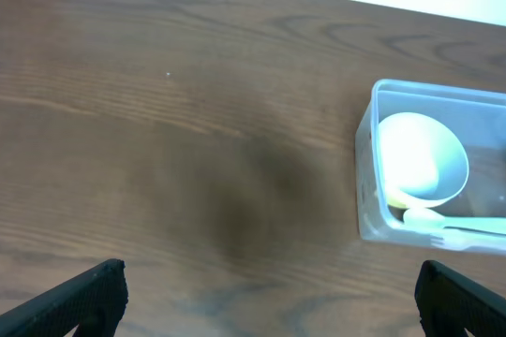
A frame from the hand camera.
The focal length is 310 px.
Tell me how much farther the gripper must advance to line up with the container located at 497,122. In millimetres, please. Looks like 318 mm.
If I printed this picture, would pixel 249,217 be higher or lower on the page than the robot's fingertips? In the picture, pixel 249,217 appears higher than the robot's fingertips.
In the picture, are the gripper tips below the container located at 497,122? Yes.
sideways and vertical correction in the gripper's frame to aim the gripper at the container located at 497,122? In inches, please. The gripper should go 12.0 in right and 1.9 in down.
